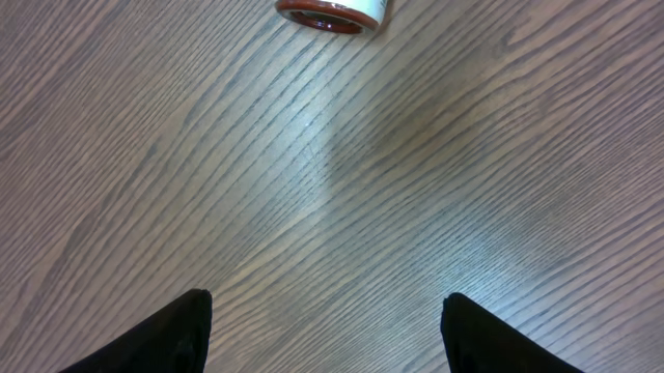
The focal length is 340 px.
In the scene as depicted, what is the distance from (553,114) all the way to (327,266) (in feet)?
0.67

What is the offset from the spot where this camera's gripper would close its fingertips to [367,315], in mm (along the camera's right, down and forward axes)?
(33, 77, 192)

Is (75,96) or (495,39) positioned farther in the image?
(75,96)

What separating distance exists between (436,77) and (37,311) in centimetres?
41.3

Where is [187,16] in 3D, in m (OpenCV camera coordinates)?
(-0.103, -0.123, 0.243)

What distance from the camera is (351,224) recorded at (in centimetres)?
26.9

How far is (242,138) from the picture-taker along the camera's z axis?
261mm

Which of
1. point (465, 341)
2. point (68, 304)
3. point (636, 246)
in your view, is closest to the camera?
point (465, 341)

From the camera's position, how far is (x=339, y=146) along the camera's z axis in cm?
25.5

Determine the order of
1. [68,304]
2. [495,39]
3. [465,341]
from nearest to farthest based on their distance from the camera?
[465,341], [495,39], [68,304]

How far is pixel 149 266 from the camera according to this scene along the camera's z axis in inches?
11.63

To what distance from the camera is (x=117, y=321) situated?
12.31 inches

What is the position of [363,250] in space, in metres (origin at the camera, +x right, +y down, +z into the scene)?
(0.028, 0.053, 0.273)

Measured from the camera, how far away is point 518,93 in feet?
0.77

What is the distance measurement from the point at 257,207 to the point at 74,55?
0.18 meters

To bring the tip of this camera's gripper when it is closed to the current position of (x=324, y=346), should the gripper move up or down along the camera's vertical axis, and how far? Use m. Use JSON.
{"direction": "down", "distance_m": 0.109}

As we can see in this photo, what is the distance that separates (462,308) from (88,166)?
308mm

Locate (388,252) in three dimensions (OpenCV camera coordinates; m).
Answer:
(0.048, 0.054, 0.272)

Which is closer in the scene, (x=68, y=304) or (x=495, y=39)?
(x=495, y=39)

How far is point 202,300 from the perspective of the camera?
0.09 m

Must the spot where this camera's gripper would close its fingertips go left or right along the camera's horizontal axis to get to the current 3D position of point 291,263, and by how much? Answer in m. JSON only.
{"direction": "left", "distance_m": 0.032}

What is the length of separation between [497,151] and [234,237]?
8.52 inches

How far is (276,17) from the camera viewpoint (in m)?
0.24

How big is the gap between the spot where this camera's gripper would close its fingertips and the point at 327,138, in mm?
174

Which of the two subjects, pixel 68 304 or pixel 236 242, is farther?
pixel 68 304

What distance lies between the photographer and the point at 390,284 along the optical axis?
0.912ft

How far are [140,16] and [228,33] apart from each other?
68 mm
